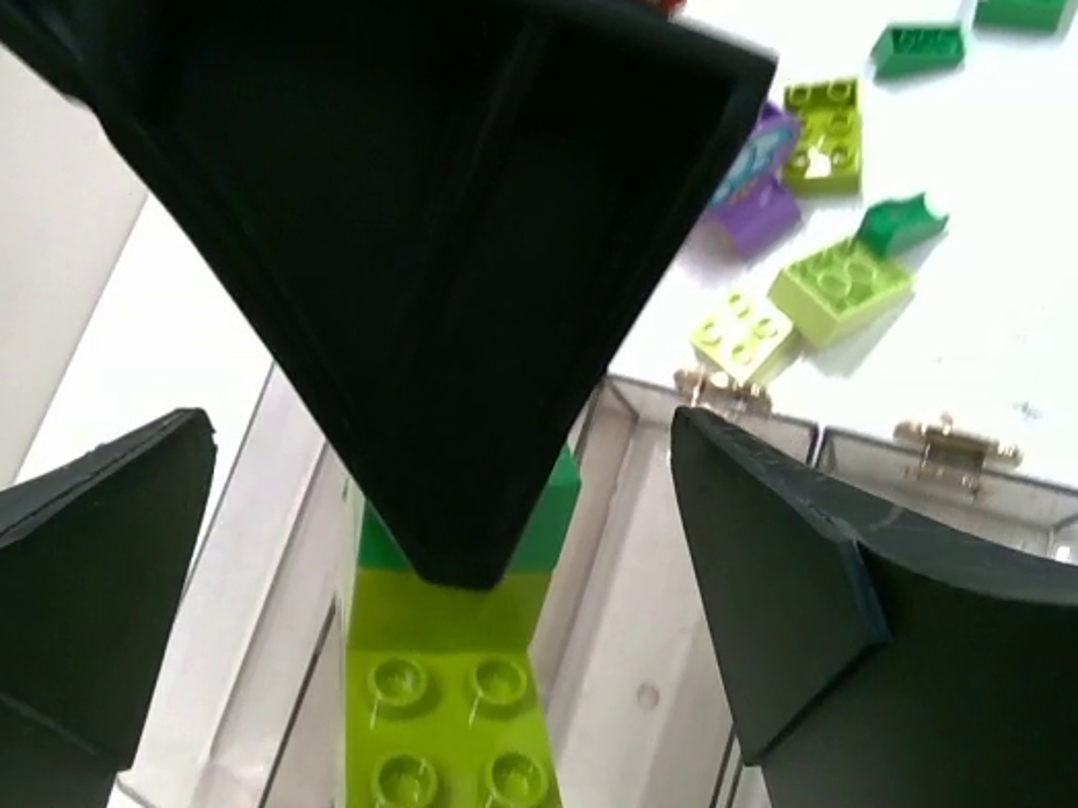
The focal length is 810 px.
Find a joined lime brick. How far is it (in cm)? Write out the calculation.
Location: (445, 728)
Edge pixels: (346, 735), (546, 735)
Size in pixels = 546 - 346 = 200 px
Actual size: about 3.0 cm
Distance from the camera = focal length * actual size / size in pixels = 810 * 3.0 / 200 = 12.2 cm
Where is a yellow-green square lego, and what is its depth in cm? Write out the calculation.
Location: (842, 286)
Edge pixels: (823, 252), (861, 327)
Size in pixels = sqrt((861 - 823)^2 + (327 - 252)^2) = 84 px
Actual size: about 3.6 cm
Distance from the camera = focal length * actual size / size in pixels = 810 * 3.6 / 84 = 34.7 cm
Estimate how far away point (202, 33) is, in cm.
7.8
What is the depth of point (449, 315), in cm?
9.4
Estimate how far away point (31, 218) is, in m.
0.479
